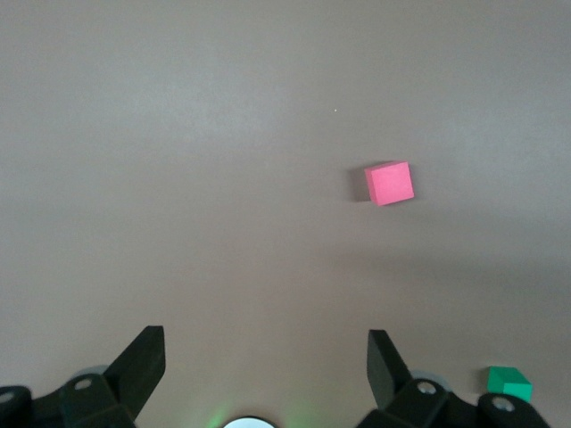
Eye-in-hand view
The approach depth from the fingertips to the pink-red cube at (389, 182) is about 40.2 centimetres.
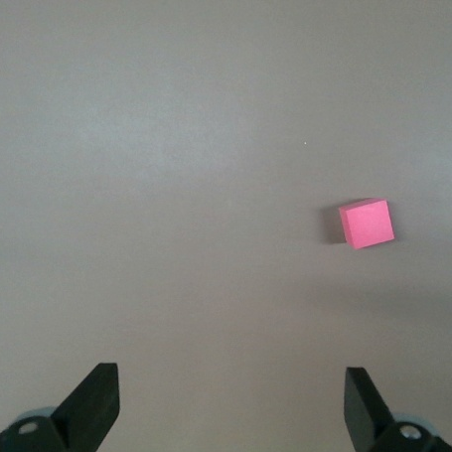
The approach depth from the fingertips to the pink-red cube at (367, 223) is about 39.9 centimetres.
